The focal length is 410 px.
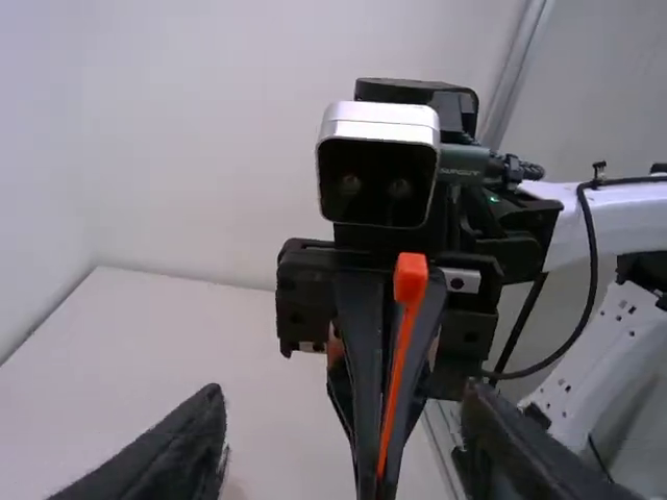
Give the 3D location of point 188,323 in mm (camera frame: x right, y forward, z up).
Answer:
(-305, 802, -137)

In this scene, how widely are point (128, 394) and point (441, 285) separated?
61.1 centimetres

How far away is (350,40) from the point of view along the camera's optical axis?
2.549ft

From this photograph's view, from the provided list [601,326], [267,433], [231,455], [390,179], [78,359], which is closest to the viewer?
[390,179]

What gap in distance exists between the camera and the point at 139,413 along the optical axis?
586 millimetres

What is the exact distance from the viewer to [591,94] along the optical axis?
31.77 inches

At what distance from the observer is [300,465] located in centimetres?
57.1

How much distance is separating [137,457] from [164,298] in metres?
0.871

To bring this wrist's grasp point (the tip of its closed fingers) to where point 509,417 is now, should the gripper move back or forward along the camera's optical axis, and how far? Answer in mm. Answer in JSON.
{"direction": "back", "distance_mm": 22}

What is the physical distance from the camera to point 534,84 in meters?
0.793

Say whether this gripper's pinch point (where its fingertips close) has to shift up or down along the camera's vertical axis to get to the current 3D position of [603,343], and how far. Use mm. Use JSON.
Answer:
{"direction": "down", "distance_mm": 59}

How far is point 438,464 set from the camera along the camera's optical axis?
24.43 inches

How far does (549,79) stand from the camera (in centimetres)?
79.0

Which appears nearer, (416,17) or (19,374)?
(19,374)

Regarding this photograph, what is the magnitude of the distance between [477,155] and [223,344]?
710mm

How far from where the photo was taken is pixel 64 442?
520mm

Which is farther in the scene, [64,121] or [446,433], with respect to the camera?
[64,121]

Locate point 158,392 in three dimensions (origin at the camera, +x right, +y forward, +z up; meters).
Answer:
(-0.287, 0.631, -0.216)

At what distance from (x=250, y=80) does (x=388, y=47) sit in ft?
0.905

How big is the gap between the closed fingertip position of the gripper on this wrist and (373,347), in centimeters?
5.1

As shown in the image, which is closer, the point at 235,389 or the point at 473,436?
the point at 473,436

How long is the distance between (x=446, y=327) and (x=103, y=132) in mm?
848

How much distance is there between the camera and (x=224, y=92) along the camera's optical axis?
0.795 meters

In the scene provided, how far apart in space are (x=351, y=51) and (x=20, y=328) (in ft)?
2.513

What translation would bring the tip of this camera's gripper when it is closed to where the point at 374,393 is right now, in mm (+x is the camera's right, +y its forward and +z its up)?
(10, 39, -12)

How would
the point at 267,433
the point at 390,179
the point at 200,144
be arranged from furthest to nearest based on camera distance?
the point at 200,144 → the point at 267,433 → the point at 390,179

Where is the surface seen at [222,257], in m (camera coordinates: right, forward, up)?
(-0.280, 0.947, -0.009)
